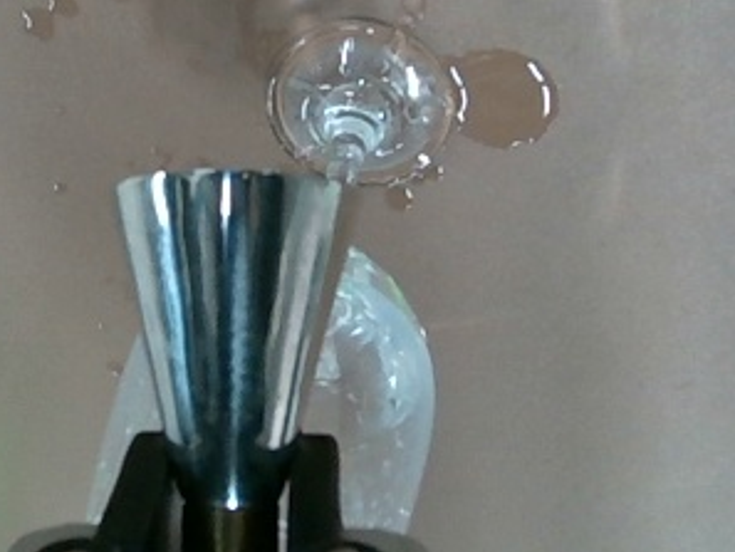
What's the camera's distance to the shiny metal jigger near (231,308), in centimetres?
I'd say 14.5 cm.
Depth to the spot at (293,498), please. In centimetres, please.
Looks like 14.2 cm.
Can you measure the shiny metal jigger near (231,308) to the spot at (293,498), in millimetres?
About 29 mm apart.
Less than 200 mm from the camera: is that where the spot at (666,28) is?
No.
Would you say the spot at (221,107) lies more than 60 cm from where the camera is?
No.
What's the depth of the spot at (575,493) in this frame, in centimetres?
About 47.2 cm from the camera.
